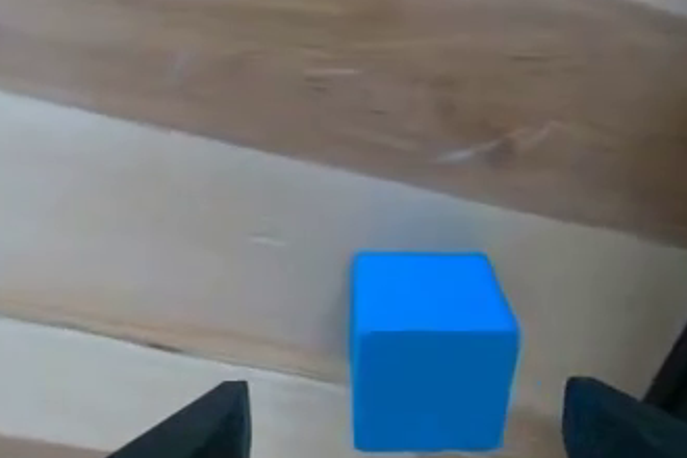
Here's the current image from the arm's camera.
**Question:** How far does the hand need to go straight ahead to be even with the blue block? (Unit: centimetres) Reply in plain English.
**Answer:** About 1.9cm.

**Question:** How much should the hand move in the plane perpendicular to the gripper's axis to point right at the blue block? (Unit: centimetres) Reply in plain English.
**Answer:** Shift 0.5cm to the right and 0.8cm up.

